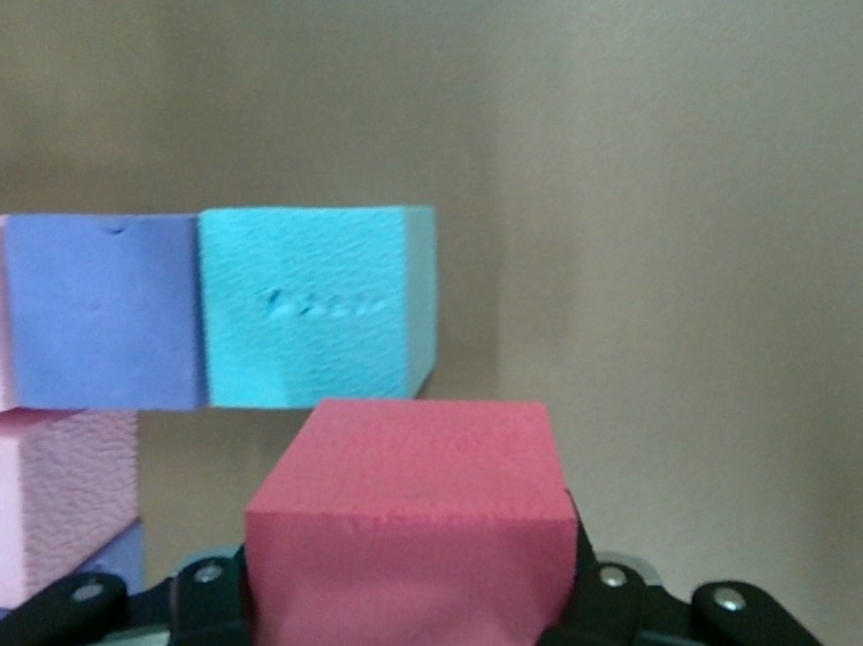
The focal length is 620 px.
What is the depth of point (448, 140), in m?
0.224
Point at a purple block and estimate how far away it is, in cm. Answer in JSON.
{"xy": [102, 287], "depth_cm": 18.1}
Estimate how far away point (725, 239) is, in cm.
22.1
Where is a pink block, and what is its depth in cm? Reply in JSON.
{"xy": [414, 525], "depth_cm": 10.8}
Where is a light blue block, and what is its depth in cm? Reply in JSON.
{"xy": [319, 295], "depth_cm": 17.4}
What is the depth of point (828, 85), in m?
0.210
